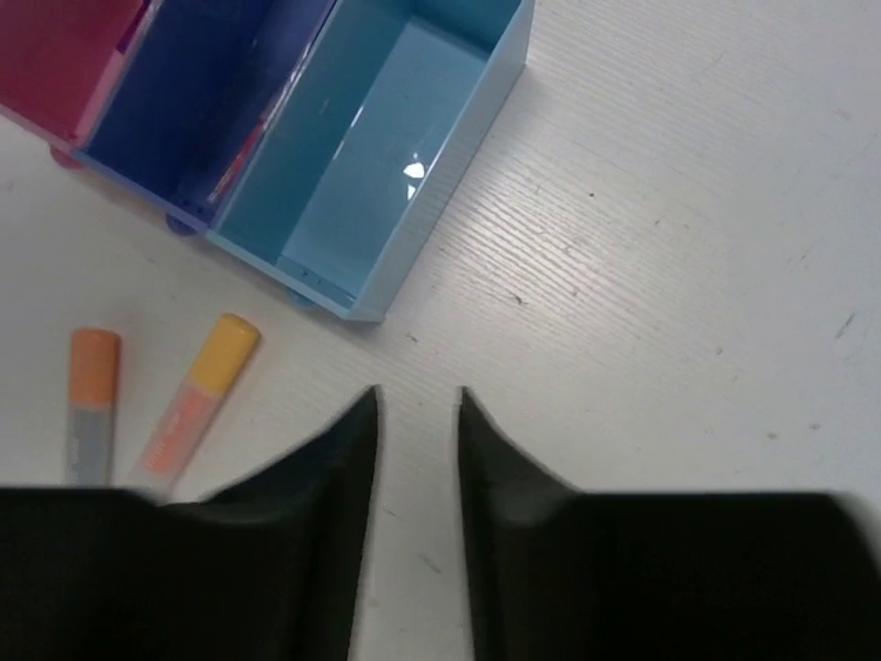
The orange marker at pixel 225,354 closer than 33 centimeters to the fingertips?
yes
